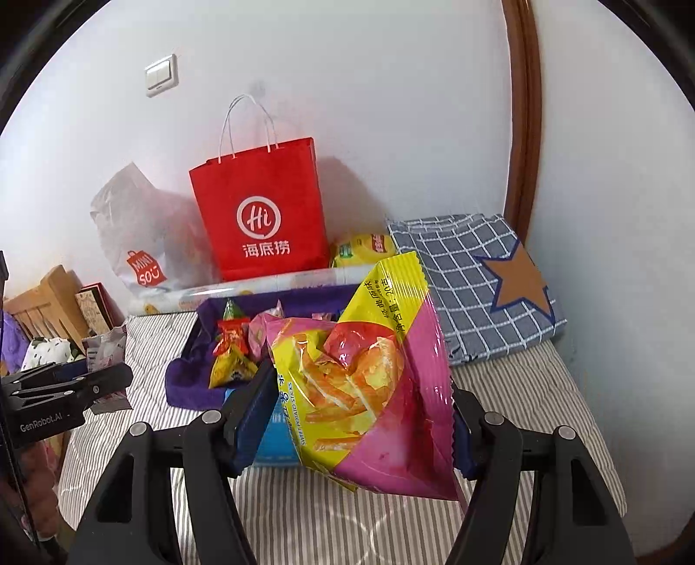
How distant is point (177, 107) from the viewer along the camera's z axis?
1.214ft

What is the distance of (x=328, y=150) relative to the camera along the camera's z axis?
486 millimetres

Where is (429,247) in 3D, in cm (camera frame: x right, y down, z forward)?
(14.6, -9.2, 49.3)

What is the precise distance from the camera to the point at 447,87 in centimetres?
40.5

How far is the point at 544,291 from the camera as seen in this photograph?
1.296ft

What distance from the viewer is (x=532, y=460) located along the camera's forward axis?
58 mm

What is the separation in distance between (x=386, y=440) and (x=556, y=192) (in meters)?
0.604

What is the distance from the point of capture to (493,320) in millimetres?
388

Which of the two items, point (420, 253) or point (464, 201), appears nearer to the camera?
point (420, 253)

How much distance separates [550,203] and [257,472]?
0.713 metres

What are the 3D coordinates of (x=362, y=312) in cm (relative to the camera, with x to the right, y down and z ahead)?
(0.4, 0.6, 10.1)

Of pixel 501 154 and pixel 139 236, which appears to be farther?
pixel 501 154

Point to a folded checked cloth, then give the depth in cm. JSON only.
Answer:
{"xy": [478, 283], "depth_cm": 43.8}

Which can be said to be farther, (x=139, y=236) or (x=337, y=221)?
(x=337, y=221)

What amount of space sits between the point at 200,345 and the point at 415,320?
41.5 centimetres

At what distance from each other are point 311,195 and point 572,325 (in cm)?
58.0

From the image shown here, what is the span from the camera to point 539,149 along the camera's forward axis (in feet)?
1.398

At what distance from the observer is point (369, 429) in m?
0.083
